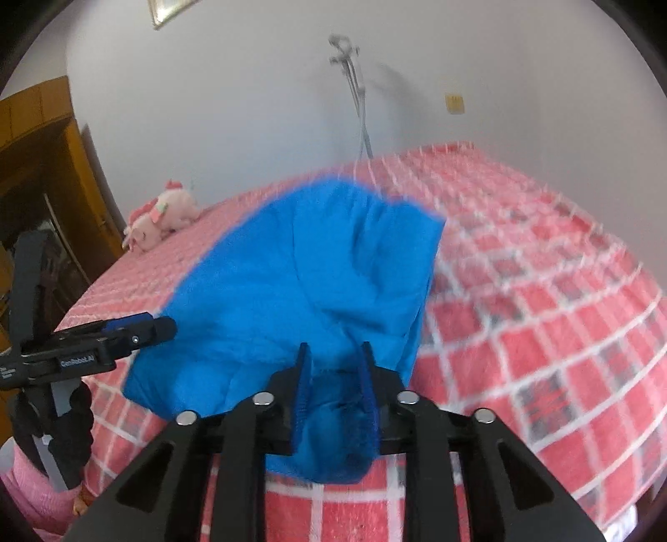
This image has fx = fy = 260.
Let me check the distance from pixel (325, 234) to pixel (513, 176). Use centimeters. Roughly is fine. 51 centimeters
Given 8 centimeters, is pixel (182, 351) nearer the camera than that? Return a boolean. false
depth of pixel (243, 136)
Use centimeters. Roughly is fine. 111 centimeters
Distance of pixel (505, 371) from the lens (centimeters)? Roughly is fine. 15 centimeters
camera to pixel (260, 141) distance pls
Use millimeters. 1126 millimeters
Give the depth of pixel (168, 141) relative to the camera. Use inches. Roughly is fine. 44 inches
